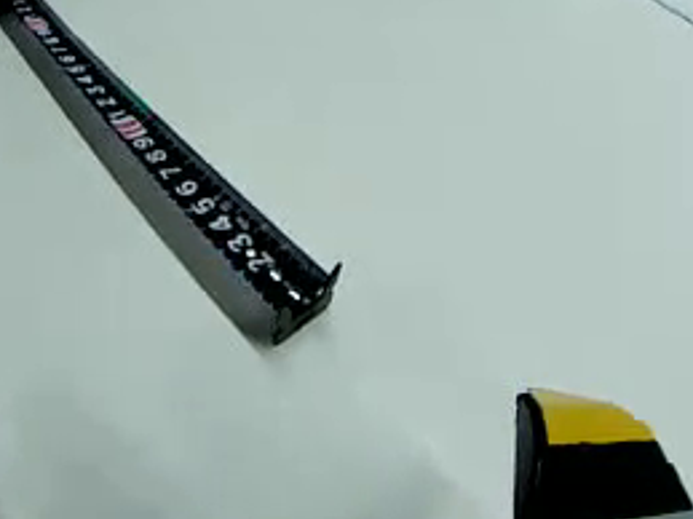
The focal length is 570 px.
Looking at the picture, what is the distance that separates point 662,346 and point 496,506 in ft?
0.324

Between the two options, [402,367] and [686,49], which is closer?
[402,367]

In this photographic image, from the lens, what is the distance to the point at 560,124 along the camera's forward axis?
274 mm

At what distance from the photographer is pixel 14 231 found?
0.591ft

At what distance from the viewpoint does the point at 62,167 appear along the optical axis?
20.1 cm

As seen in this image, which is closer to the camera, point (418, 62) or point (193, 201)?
point (193, 201)

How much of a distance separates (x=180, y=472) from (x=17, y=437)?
49 millimetres

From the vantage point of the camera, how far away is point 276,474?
0.157 metres

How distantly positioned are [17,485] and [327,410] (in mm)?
94

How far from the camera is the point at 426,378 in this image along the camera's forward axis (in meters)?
0.184

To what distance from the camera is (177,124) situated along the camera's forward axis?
225mm

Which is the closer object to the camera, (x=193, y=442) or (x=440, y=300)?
(x=193, y=442)

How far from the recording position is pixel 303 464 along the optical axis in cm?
16.1

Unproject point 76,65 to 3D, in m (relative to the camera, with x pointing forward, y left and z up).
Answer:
(0.221, 0.119, 0.084)

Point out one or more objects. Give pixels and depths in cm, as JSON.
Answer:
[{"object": "blade", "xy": [151, 169], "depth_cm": 19.3}]

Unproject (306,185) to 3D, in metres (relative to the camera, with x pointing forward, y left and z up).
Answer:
(0.220, 0.016, 0.029)

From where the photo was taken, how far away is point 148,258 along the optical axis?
0.188 meters

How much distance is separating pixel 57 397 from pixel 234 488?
0.194 feet
